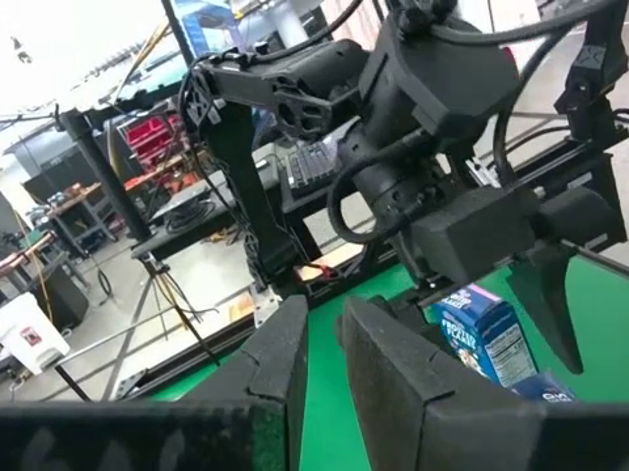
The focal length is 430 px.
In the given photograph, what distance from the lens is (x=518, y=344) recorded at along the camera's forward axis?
0.38 metres

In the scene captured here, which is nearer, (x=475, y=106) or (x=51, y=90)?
(x=475, y=106)

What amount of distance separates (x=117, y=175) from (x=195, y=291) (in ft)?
8.06

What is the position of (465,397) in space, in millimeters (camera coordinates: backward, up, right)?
(-60, -22, 21)

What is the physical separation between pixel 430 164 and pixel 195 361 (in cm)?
60.3

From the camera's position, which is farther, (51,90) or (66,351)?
(51,90)

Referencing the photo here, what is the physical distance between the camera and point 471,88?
0.22 metres

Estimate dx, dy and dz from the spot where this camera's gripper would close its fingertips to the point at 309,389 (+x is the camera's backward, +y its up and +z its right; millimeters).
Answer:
(-458, -187, -10)

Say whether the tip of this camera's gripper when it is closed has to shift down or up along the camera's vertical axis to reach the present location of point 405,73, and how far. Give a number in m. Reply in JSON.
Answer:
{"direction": "up", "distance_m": 0.104}

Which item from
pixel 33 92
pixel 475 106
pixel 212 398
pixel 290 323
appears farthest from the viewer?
pixel 33 92

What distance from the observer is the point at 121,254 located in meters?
5.00

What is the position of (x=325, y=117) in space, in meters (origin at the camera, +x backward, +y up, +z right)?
(-0.286, 0.079, 0.007)

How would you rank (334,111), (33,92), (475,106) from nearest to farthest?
1. (475,106)
2. (334,111)
3. (33,92)

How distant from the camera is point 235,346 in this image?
2.418 ft

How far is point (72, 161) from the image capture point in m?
4.55

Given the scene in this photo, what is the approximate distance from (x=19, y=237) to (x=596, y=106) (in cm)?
499.5

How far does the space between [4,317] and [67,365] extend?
634 mm

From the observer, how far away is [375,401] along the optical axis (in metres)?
0.08

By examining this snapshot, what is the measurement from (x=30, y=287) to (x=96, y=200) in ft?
4.87

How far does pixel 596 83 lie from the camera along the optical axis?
0.70 m

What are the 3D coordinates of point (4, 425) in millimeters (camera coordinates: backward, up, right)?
(-33, -16, -26)

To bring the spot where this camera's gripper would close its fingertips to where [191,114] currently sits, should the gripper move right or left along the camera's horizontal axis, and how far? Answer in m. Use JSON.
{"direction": "left", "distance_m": 0.150}

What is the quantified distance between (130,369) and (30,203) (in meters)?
2.70

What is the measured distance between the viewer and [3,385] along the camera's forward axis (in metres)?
3.49

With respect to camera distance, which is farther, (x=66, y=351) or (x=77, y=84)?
(x=77, y=84)

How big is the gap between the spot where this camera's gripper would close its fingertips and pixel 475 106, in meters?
0.16

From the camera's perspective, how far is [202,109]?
0.48m
